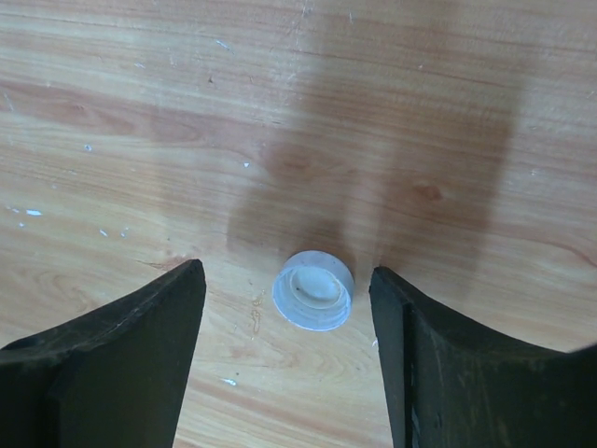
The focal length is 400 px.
Are the camera and point [351, 24] separated by more than 6 cm? True or false?
=> True.
distance from camera to point [508, 36]? Round it. Tell me briefly.
=> Measured from the camera, point [508, 36] is 11 cm away.
Could you estimate how far point [556, 139] is from the camera? Round it. Tell me briefly.
=> From where the picture was taken, point [556, 139] is about 11 cm away.
